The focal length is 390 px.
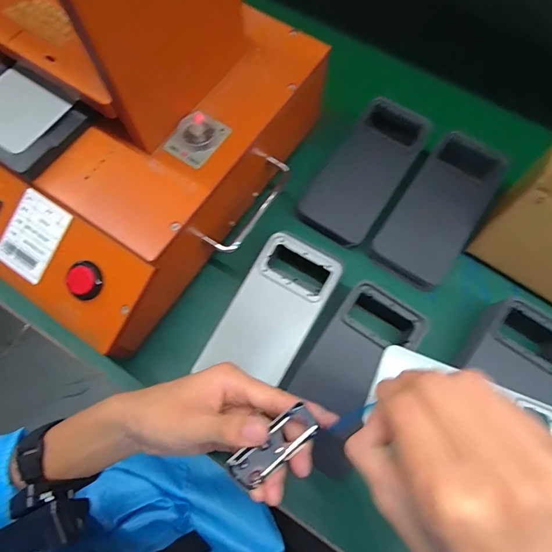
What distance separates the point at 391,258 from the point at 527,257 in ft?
0.42

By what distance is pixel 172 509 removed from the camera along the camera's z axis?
0.46 m

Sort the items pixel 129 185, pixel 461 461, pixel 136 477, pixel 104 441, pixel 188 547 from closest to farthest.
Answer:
pixel 461 461
pixel 104 441
pixel 129 185
pixel 188 547
pixel 136 477

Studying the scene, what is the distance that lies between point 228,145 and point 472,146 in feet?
0.85

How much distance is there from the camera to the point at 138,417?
27.9cm

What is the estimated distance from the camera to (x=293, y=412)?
249 millimetres

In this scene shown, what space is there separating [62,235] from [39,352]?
967 millimetres

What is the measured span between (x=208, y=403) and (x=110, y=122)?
0.25m

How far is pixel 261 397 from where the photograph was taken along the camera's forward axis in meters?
0.27

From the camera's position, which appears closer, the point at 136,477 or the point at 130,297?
the point at 130,297

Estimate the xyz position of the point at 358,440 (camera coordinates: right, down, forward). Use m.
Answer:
(0.044, 0.087, 0.207)

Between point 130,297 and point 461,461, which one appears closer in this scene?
point 461,461

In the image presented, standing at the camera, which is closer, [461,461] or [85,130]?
[461,461]

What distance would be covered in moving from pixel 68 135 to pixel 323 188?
24.6cm

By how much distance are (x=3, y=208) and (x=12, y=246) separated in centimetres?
3.6

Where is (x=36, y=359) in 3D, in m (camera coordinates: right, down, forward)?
(-0.684, 0.238, 1.114)

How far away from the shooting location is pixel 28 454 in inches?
12.13

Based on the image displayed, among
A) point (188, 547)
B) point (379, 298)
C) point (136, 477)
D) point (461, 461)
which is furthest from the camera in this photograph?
point (136, 477)

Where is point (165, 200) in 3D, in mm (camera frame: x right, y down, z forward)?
(-90, -61, 315)

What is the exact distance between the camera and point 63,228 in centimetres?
32.6

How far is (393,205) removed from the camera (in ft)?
1.33

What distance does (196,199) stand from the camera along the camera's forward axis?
1.036ft

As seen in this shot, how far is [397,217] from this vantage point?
1.320 ft
